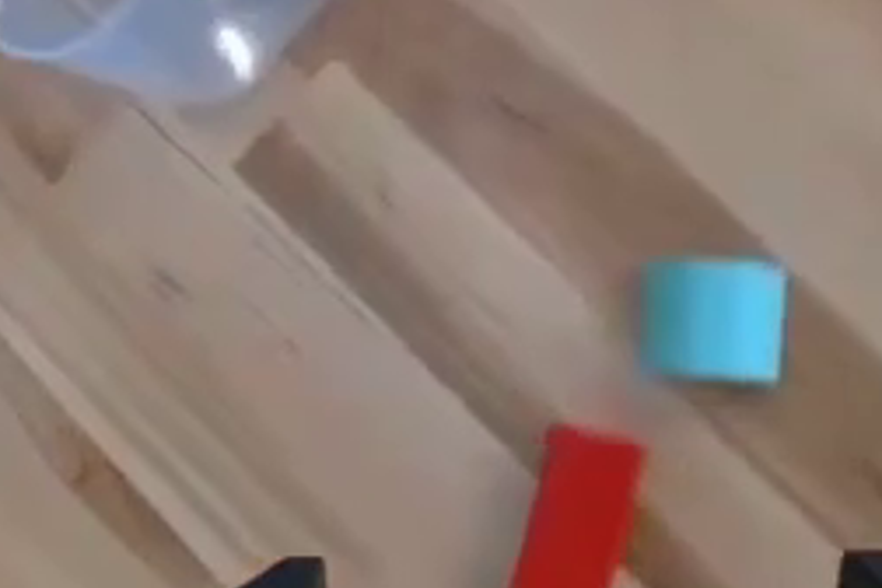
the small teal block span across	0.04 meters
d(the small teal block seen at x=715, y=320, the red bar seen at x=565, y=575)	0.08 meters
